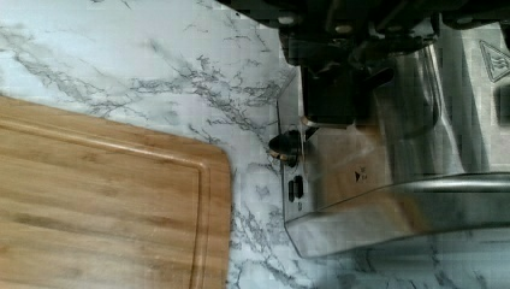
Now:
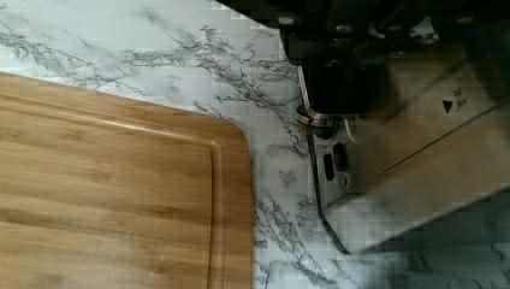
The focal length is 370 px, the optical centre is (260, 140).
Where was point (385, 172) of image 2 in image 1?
[323, 210]
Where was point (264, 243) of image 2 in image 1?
[238, 245]
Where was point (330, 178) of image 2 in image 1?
[291, 200]
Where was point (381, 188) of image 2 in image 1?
[321, 220]
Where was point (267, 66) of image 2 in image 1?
[252, 93]
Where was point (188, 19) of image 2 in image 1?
[186, 49]
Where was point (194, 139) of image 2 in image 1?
[185, 160]
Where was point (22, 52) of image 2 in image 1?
[47, 80]
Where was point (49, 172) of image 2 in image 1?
[71, 188]
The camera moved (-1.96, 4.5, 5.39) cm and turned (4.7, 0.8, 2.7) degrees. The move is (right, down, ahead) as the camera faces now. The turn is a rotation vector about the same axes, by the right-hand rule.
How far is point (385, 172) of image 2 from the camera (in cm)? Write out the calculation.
In image 1: (323, 210)
Lens distortion: small
With the camera's turn undone = (323, 210) rotated by (-4.7, -0.8, -2.7) degrees = (323, 239)
Shift in y = 239 - 172 = 67 px
Pixels from centre = 239 - 140 = 99 px
Depth = (focal length · move down - pixels from centre · move ahead) / shift = (370 · 4.5 - 99 · 5.39) / 67 = (1665 - 533.61) / 67 = 1131.39 / 67 = 16.9 cm
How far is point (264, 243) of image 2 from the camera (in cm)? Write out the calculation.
In image 1: (238, 245)
Lens distortion: small
With the camera's turn undone = (238, 245) rotated by (-4.7, -0.8, -2.7) degrees = (238, 280)
Shift in y = 280 - 243 = 37 px
Pixels from centre = 280 - 140 = 140 px
Depth = (focal length · move down - pixels from centre · move ahead) / shift = (370 · 4.5 - 140 · 5.39) / 37 = (1665 - 754.6) / 37 = 910.4 / 37 = 24.6 cm
